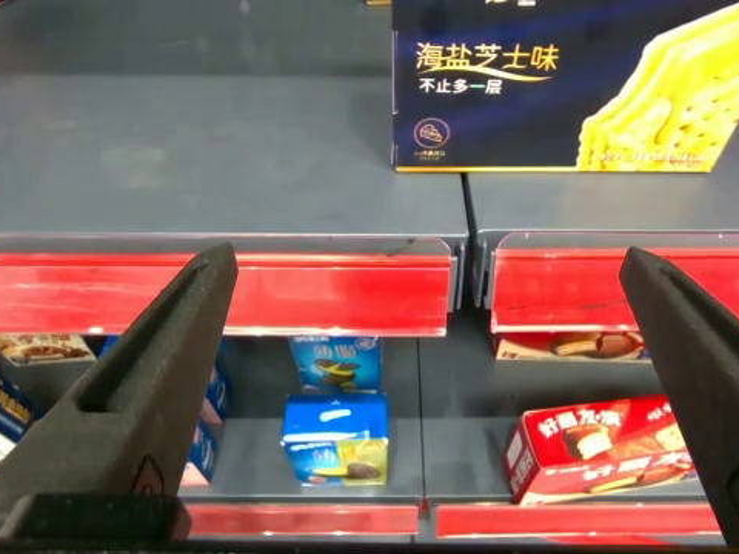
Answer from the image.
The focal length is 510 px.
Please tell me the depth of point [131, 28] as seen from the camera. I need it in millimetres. 371 mm
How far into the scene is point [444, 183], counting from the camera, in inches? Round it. 10 in
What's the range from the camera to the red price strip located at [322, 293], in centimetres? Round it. 23 cm
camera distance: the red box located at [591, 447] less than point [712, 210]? No
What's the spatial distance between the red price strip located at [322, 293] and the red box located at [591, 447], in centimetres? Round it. 37 cm
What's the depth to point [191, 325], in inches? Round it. 4 in
